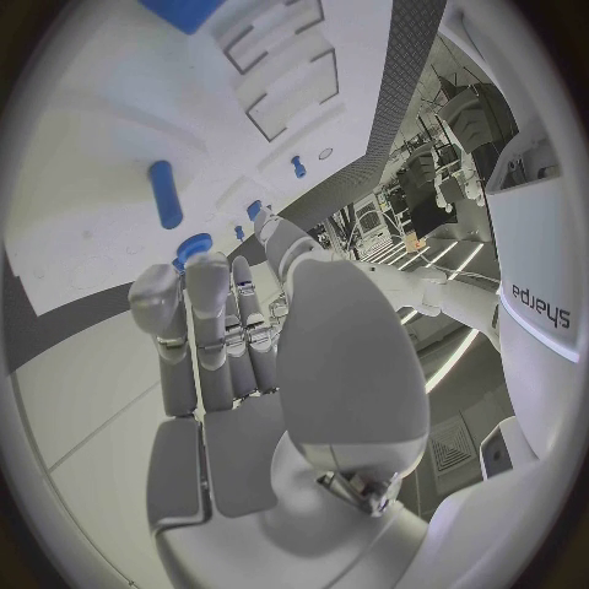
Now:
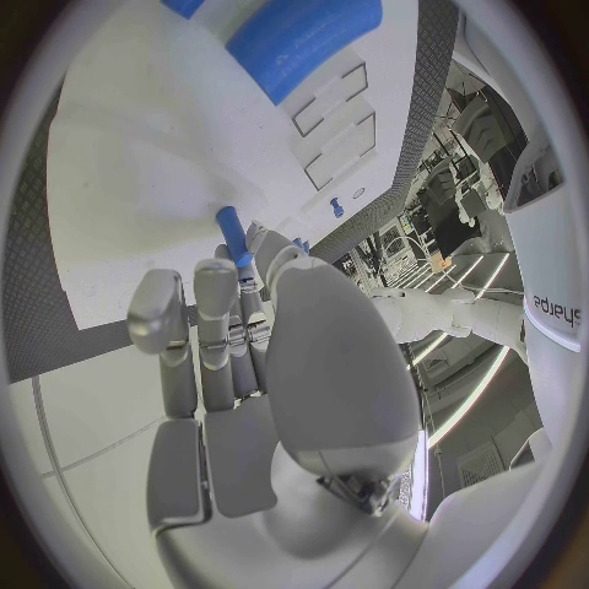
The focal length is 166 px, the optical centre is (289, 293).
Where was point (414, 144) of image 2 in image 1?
[390, 108]
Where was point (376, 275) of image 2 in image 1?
[349, 248]
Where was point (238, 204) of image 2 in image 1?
[174, 158]
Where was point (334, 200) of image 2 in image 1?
[295, 159]
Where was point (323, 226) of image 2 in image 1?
[285, 188]
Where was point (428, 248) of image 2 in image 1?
[404, 228]
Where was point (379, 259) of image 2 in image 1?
[351, 231]
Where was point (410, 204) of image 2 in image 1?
[388, 182]
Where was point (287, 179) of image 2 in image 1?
[232, 129]
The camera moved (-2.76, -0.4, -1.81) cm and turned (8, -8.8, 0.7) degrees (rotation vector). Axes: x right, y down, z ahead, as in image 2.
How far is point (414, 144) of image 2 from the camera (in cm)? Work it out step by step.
In image 1: (390, 108)
Lens distortion: too large to triangulate
Estimated depth ~ 17.0 cm
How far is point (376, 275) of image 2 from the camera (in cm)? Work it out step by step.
In image 1: (349, 248)
Lens distortion: too large to triangulate
Estimated depth ~ 73.1 cm
